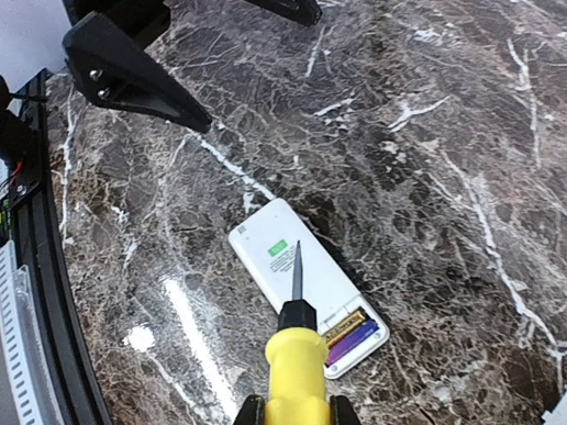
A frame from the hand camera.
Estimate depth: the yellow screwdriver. Depth: 9.3 centimetres.
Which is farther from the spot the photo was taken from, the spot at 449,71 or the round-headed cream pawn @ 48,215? This image doesn't seem to have a round-headed cream pawn in it.
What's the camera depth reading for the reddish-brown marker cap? I can't tell, because I don't see any reddish-brown marker cap.
